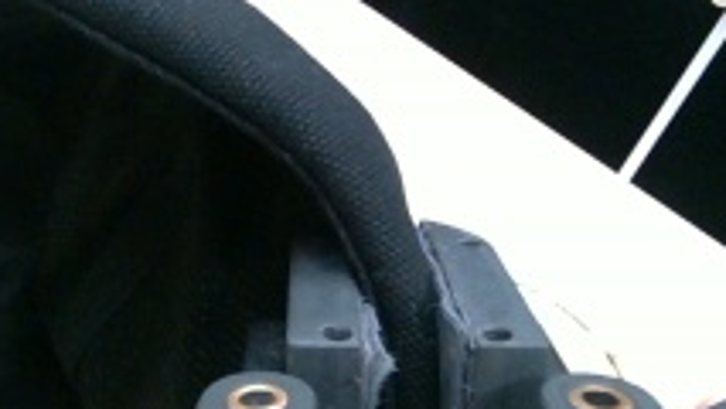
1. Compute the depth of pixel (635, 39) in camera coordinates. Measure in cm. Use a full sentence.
Pixel (635, 39) lies at roughly 117 cm from the camera.
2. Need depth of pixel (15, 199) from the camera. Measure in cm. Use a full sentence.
From where the picture was taken, pixel (15, 199) is about 17 cm away.
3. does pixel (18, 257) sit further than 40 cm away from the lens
no
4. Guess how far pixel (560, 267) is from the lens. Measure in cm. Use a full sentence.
Pixel (560, 267) has a depth from the camera of 47 cm.
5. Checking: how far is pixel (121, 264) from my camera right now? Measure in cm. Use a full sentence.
Pixel (121, 264) appears at a camera distance of 18 cm.
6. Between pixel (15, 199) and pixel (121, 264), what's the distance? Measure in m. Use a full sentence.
Taking depth into account, pixel (15, 199) and pixel (121, 264) are 0.03 m apart.
